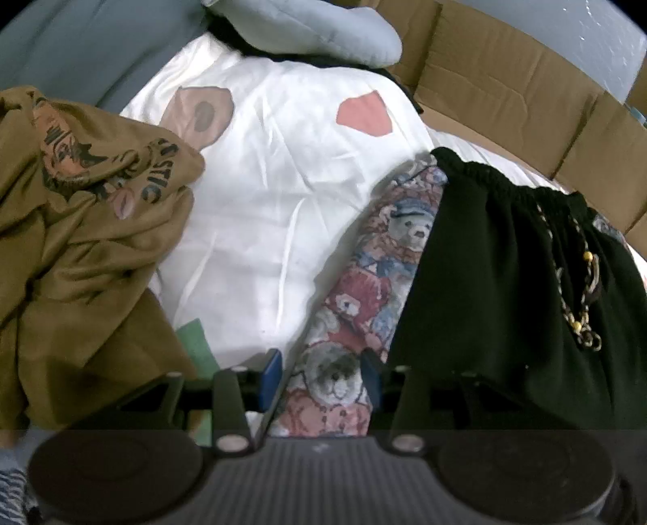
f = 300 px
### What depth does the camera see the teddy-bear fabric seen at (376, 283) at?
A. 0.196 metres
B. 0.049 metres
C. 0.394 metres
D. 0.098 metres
A

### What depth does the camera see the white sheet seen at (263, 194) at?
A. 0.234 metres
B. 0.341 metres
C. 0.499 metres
A

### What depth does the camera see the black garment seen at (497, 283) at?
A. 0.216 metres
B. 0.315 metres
A

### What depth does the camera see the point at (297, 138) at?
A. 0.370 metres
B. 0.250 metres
B

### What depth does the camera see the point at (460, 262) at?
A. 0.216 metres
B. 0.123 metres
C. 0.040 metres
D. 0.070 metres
A

